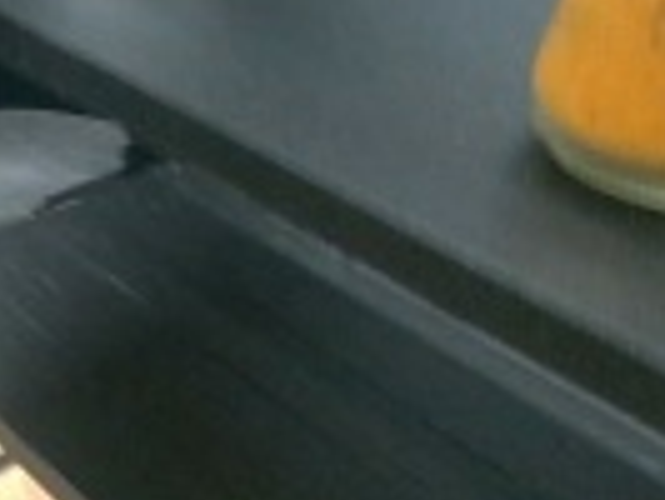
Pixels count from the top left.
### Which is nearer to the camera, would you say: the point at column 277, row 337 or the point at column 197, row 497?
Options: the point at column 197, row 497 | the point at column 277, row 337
the point at column 197, row 497

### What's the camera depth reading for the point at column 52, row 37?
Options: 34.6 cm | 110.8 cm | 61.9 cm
34.6 cm

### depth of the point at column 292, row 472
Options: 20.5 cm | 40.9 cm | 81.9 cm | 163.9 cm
40.9 cm

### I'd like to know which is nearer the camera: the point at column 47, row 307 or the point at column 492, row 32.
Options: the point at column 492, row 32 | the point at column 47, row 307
the point at column 492, row 32

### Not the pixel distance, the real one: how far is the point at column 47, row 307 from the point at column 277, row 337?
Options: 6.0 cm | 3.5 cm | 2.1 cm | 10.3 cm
10.3 cm

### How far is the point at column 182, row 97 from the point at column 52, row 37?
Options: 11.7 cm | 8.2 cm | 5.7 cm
5.7 cm

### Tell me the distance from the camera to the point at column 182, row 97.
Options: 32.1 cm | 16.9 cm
32.1 cm

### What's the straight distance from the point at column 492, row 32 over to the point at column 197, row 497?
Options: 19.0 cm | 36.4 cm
19.0 cm

